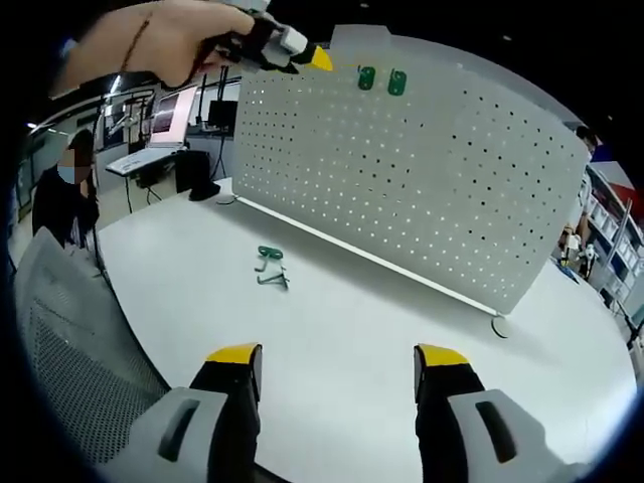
Is the pegboard at pixel (434, 191) located more distant from the camera compared to the table at pixel (331, 333)? Answer yes or no. -> Yes.
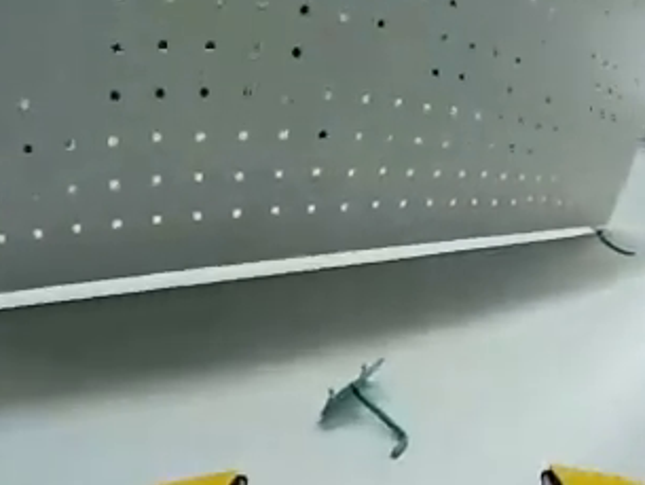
Is pixel (379, 295) located more distant from the camera compared to pixel (246, 113)? Answer yes or no. -> Yes.
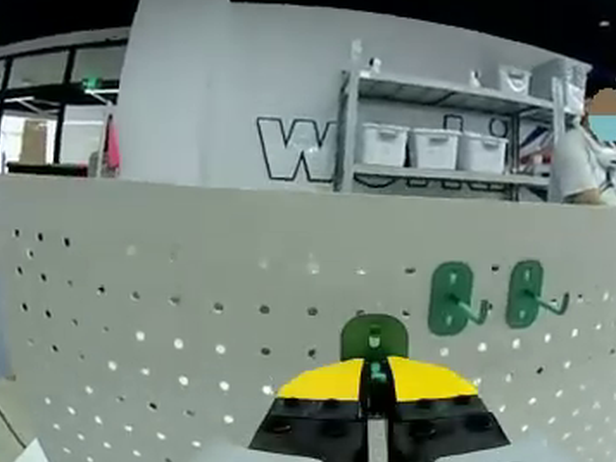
Is pixel (377, 37) located more distant from the camera compared to pixel (95, 376)? Answer yes or no. -> Yes.
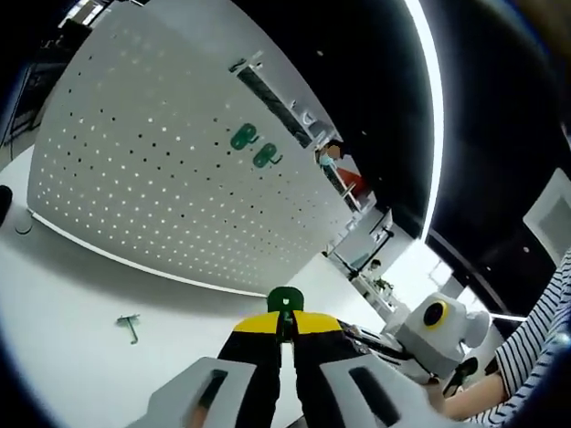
Is the white pegboard at pixel (164, 171) located more distant from the camera compared to the small green mounting plate at pixel (284, 300)? Answer yes or no. -> Yes.
